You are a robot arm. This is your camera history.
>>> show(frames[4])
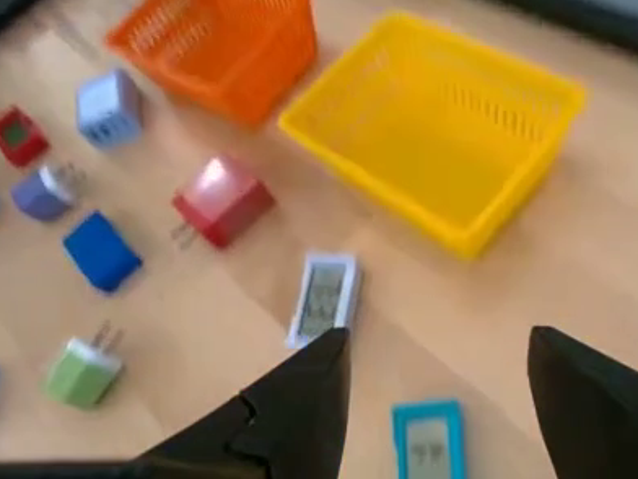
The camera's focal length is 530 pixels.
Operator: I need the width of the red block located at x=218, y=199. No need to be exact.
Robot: Just about 5 centimetres.
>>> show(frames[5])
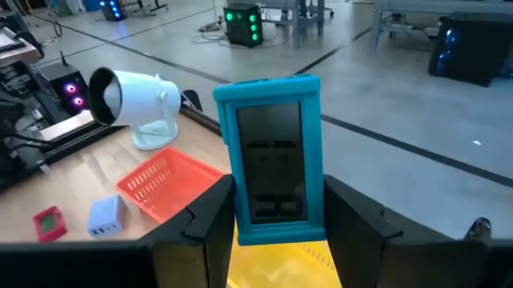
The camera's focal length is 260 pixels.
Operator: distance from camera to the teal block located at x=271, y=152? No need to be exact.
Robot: The camera is 9 centimetres from the teal block located at x=271, y=152.
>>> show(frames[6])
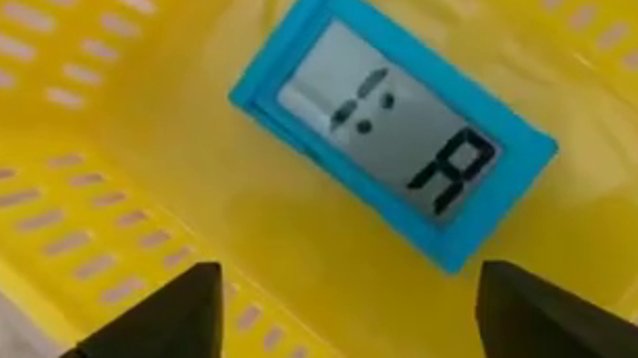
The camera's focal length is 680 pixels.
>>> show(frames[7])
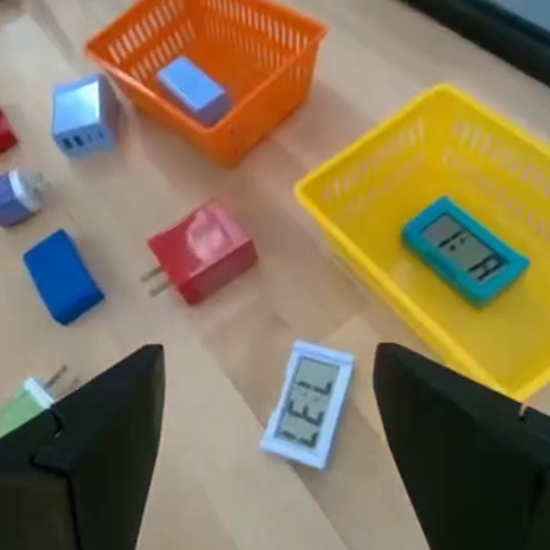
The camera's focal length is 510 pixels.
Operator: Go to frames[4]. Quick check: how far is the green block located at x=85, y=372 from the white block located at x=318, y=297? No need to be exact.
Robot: About 15 centimetres, straight-line.
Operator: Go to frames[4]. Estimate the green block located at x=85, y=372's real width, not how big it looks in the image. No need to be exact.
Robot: It's about 4 centimetres across.
